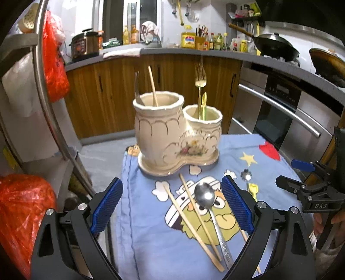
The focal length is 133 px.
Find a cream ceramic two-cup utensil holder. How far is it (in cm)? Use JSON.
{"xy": [172, 137], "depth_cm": 21.1}
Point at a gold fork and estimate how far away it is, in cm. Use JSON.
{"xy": [200, 86], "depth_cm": 28.2}
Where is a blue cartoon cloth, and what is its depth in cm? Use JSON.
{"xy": [155, 236], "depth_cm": 17.1}
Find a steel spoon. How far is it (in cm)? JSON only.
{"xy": [205, 196], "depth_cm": 22.2}
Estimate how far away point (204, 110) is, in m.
0.275
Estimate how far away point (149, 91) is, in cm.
102.7
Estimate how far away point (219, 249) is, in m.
0.149
